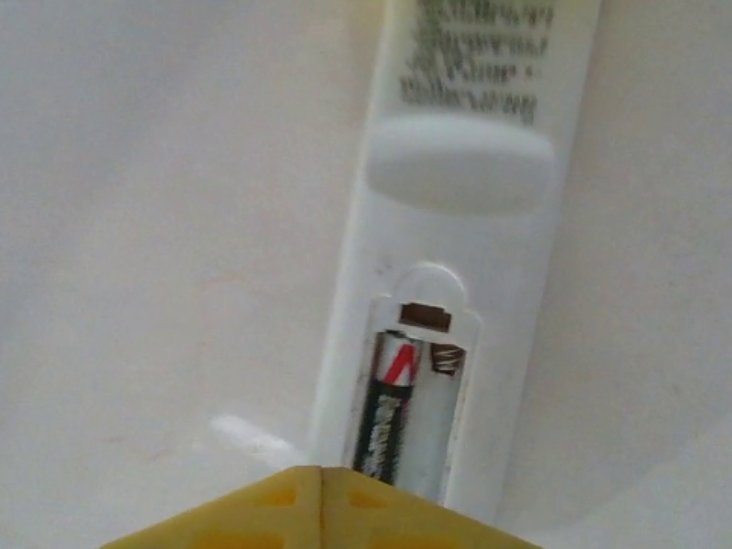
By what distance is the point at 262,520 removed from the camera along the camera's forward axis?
0.233 ft

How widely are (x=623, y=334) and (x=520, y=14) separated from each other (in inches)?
3.06

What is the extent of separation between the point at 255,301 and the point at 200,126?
2.16 inches

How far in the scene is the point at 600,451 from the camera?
0.148m

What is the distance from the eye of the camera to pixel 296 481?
0.272 ft

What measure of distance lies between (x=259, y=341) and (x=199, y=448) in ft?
0.126

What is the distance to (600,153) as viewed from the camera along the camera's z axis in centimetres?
14.8

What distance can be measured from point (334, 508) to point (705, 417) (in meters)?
0.106

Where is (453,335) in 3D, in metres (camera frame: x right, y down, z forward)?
(0.020, 0.014, 0.139)

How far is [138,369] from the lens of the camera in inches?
7.08

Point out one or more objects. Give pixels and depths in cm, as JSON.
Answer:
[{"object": "remote control", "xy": [472, 178], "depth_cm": 13.8}]

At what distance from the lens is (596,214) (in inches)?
5.84

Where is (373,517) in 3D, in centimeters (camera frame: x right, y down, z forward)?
(0.1, 3.0, 7.3)

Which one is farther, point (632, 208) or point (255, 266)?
point (255, 266)

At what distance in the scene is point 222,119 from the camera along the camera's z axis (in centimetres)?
17.3

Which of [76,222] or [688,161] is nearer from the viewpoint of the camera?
[688,161]

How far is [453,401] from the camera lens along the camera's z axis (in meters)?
0.142

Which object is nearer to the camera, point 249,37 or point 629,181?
point 629,181
